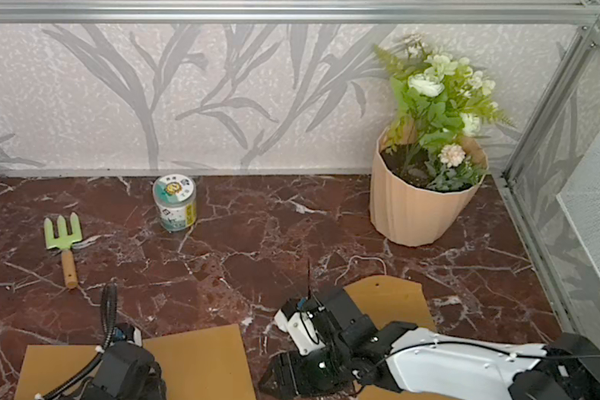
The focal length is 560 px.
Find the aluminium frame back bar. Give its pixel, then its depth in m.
(588, 11), 0.953 m
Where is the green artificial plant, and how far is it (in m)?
(444, 106), 0.928 m
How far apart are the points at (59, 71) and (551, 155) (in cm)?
100.0
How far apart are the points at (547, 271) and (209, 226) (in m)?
0.68
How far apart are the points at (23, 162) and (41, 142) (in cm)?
8.0
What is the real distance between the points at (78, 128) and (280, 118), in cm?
42.6
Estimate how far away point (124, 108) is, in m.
1.14
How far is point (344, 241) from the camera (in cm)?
111.4
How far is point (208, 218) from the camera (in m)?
1.16
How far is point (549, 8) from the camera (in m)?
0.96
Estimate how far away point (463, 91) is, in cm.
92.2
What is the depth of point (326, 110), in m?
1.16
